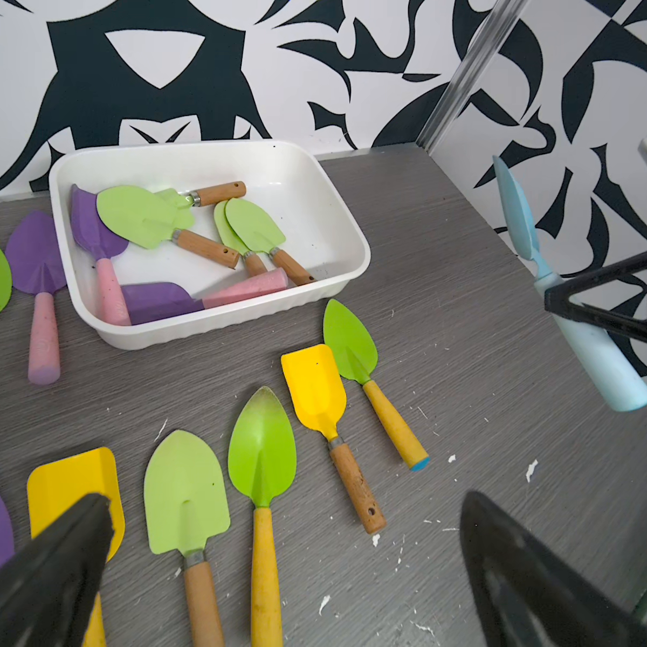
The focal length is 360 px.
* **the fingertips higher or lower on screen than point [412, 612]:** higher
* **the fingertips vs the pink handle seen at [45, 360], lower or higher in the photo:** lower
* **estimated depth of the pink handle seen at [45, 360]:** 33.7 centimetres
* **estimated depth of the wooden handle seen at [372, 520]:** 34.6 centimetres
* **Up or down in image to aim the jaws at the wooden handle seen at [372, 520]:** down
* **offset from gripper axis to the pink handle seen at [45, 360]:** left 21.6 centimetres; down 10.2 centimetres
